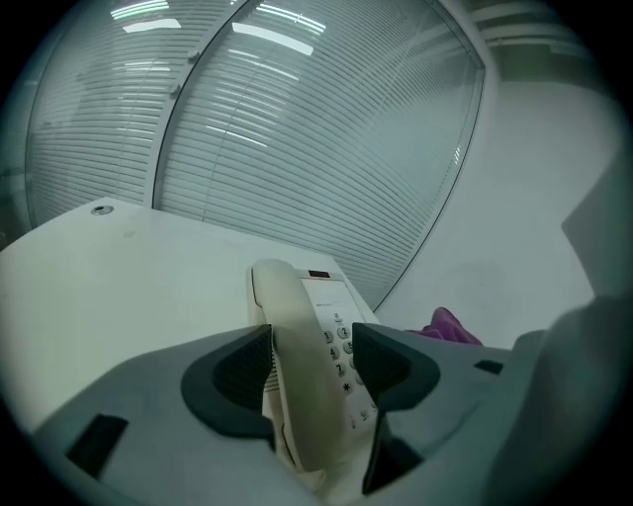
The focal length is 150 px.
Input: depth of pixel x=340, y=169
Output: Approx. 42.9 centimeters.
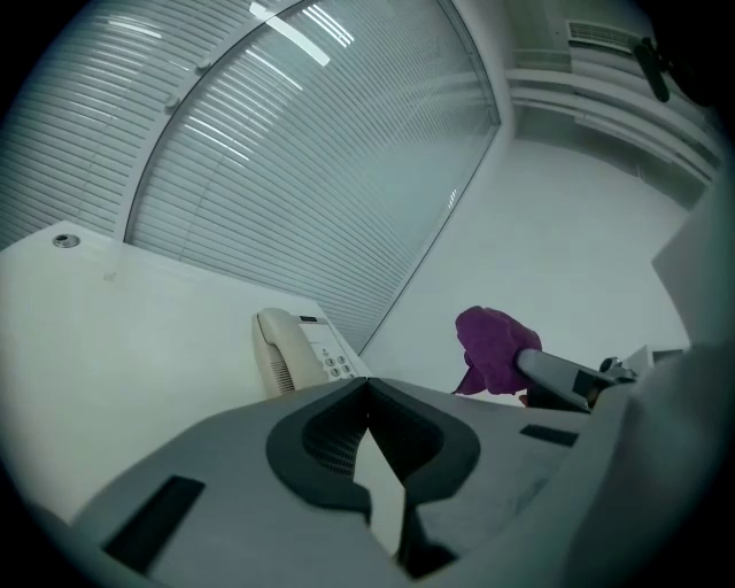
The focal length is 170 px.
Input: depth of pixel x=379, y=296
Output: Approx. 89.1 centimeters.
